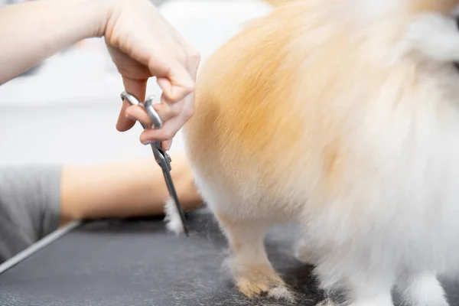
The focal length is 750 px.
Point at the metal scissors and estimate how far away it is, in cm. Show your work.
Position in the image: (157, 148)
Edges: (128, 92), (187, 235)
Size in the image = √((187 − 128)² + (235 − 92)²) = 155 px
Physical size ≈ 17.0 cm
Depth = focal length × physical size ÷ size in the image = 750 × 17.0 ÷ 155 = 82.3 cm
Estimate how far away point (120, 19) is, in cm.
79.2
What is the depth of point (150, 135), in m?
0.79
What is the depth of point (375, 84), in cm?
72.5
